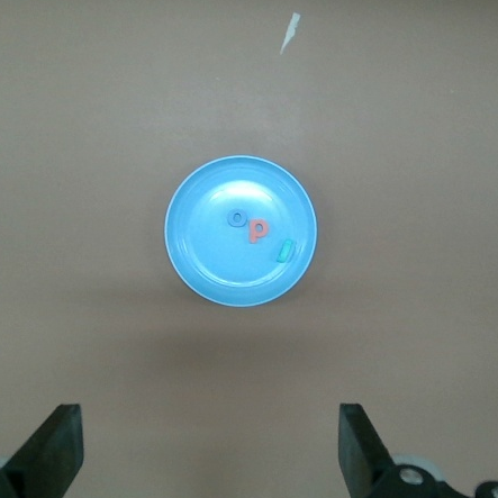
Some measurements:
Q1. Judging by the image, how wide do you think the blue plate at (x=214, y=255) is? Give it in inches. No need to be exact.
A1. 8 in

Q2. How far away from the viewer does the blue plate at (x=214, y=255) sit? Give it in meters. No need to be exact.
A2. 0.59 m

